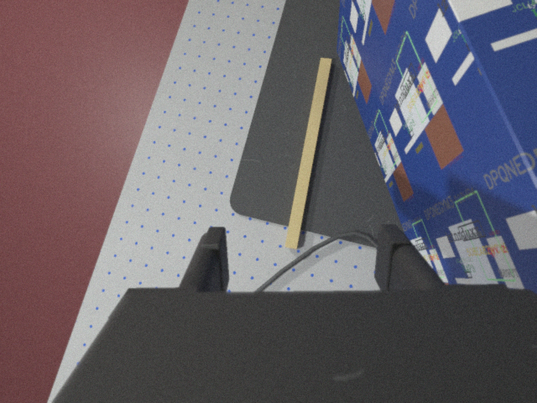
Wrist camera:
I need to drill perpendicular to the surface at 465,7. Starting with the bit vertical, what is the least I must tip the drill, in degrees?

0 deg.

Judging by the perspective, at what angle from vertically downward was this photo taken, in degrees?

14 deg.

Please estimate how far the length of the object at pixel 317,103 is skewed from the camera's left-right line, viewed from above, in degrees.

79 deg.

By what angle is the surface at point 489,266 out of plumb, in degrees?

0 deg.

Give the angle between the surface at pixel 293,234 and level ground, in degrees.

0 deg.

